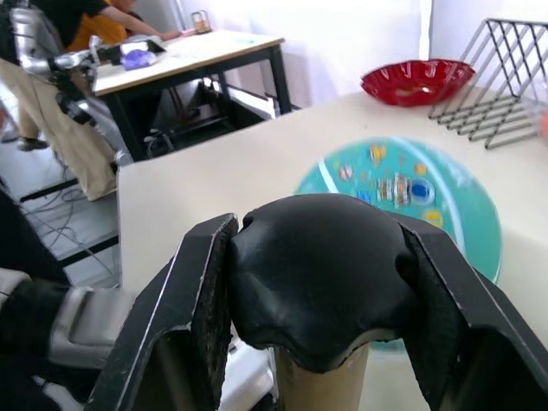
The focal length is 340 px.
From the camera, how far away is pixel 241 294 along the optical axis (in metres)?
0.070

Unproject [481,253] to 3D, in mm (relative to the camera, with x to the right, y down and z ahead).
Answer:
(130, 30, 211)

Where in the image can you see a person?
(49,109)

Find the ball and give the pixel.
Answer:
(402, 193)

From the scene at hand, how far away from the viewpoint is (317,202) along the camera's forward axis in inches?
3.28

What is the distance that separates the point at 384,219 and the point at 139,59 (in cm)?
170.6

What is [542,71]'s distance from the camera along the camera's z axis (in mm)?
619

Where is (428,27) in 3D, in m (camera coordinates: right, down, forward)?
(0.402, -0.466, 0.871)

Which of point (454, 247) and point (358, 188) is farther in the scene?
point (358, 188)

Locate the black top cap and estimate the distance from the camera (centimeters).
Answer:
(318,265), 6.7 centimeters

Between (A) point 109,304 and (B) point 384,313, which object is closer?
(B) point 384,313

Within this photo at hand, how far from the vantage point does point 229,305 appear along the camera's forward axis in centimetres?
7.6

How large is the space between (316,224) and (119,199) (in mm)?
632

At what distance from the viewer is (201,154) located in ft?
2.383

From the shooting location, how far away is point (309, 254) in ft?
0.226

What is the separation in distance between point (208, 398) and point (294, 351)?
2.1cm

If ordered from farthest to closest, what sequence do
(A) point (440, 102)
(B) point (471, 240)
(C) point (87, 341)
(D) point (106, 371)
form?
(A) point (440, 102)
(C) point (87, 341)
(B) point (471, 240)
(D) point (106, 371)

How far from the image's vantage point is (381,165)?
23.1cm

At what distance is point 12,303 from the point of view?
256mm

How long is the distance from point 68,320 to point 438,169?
29.6 cm
